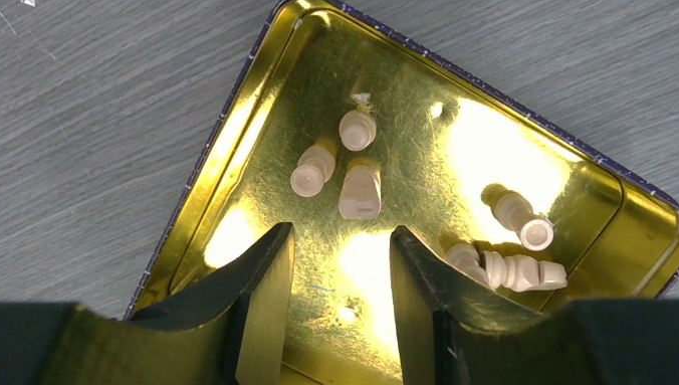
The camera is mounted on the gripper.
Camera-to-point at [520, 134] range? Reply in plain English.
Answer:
Around 192 mm.
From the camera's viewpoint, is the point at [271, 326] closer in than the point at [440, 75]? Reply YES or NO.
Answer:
YES
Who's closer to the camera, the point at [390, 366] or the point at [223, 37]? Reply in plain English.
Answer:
It's the point at [223, 37].
